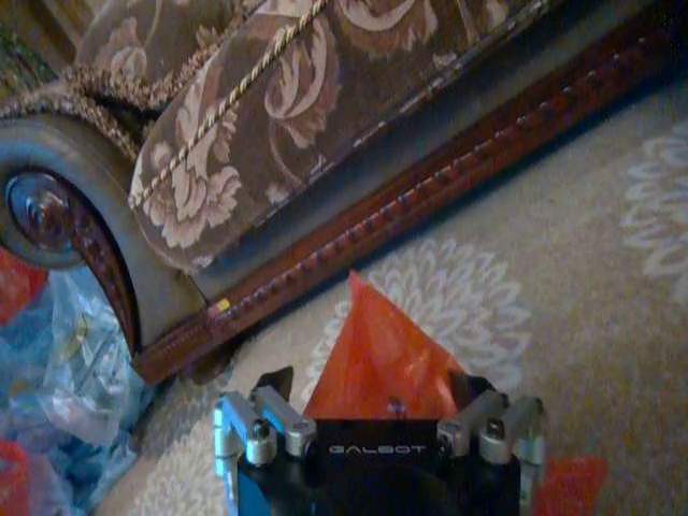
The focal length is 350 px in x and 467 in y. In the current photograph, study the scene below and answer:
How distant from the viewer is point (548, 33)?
1.924 ft

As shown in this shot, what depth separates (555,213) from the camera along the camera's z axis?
2.116ft

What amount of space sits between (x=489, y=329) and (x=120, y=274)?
769 mm

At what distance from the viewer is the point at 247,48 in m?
0.555

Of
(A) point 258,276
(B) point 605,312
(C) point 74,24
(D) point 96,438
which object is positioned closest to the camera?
(B) point 605,312

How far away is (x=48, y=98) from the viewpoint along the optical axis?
0.653 metres

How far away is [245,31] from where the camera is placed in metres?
0.564

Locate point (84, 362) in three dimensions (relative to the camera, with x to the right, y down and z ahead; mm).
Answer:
(-677, 190, 896)

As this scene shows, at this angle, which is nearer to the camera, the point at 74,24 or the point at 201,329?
the point at 201,329

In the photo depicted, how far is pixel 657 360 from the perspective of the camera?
428 millimetres

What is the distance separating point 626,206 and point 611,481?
354 millimetres

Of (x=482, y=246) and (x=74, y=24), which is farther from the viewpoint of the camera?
(x=74, y=24)

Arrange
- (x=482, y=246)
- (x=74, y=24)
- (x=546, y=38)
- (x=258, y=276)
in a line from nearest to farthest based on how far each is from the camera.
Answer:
1. (x=546, y=38)
2. (x=482, y=246)
3. (x=258, y=276)
4. (x=74, y=24)

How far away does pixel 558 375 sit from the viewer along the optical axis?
482mm

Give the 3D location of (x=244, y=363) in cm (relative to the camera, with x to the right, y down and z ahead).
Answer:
(-26.9, 19.5, 91.7)

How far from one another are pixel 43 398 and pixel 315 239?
2.622ft

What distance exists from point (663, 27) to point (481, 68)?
0.291 m

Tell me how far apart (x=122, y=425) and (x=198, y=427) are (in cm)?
23.2

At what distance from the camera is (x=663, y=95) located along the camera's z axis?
0.668m

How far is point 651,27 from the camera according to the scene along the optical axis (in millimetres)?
576

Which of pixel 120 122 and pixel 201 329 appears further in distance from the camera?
pixel 201 329

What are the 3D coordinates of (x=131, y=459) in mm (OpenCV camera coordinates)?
(-573, 389, 923)

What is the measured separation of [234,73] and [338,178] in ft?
0.769
